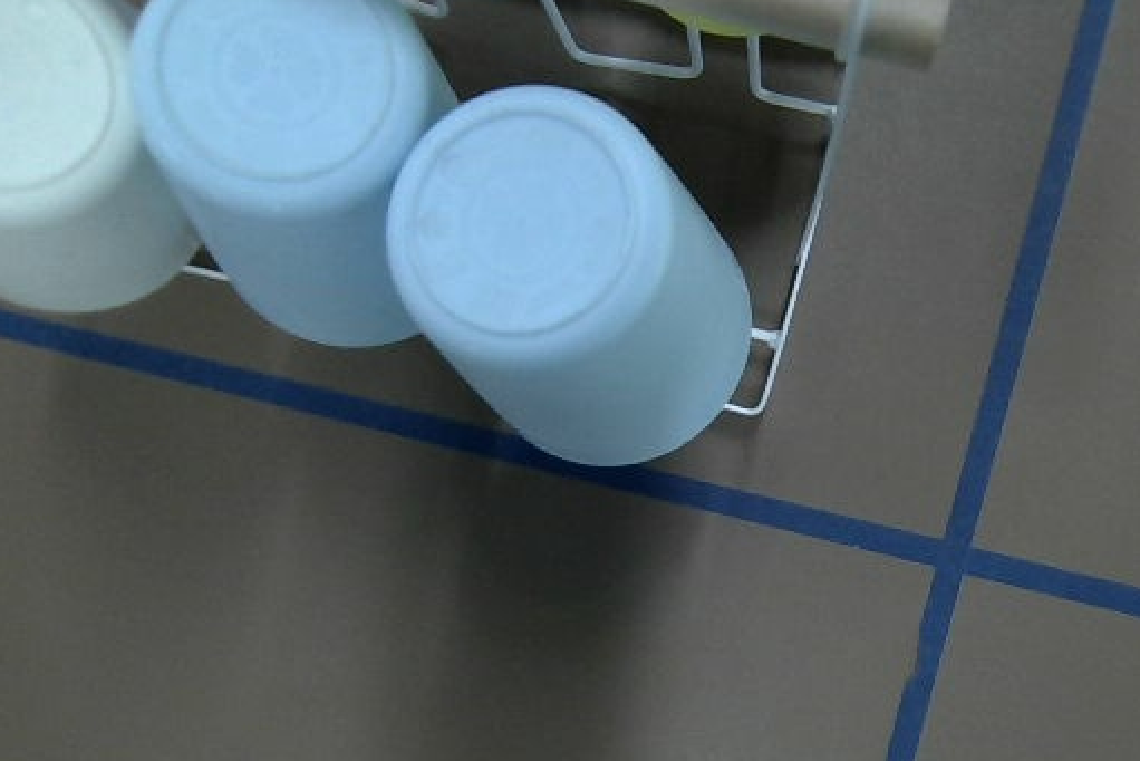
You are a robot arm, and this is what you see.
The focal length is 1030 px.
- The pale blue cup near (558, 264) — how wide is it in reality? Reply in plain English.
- The pale blue cup near (558, 264): about 57 mm.
